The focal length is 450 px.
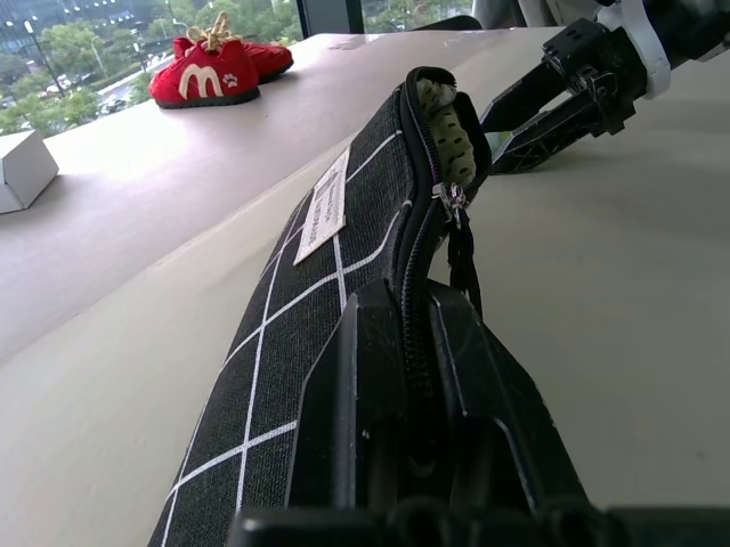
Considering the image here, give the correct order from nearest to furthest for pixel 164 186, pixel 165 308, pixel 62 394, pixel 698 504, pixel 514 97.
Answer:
pixel 698 504 → pixel 62 394 → pixel 165 308 → pixel 514 97 → pixel 164 186

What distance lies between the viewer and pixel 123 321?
20.7cm

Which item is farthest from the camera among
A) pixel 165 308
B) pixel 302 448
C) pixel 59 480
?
pixel 165 308

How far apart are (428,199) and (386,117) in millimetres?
57

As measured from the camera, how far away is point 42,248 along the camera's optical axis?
274mm

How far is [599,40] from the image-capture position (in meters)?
0.230

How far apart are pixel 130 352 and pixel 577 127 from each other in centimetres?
25.6

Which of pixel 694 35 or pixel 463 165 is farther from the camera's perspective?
pixel 694 35

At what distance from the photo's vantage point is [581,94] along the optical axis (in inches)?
9.57

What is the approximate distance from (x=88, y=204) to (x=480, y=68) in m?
0.386

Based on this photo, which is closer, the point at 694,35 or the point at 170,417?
the point at 170,417

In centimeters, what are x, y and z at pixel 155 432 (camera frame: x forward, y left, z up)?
(15.6, 7.1, -5.5)

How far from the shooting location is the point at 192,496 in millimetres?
120

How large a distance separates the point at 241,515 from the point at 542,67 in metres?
0.278

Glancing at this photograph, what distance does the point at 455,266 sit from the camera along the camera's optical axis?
11.8cm

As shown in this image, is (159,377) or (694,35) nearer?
(159,377)

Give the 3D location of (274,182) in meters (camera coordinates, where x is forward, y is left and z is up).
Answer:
(0.301, 0.058, 0.063)

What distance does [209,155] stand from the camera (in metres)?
0.372

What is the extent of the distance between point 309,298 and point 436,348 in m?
0.073

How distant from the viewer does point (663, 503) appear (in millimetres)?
122

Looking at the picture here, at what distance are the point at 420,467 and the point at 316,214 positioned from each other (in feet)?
0.384

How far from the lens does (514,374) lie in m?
0.067

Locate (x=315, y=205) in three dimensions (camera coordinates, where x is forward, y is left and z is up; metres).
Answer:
(0.176, 0.018, 0.028)
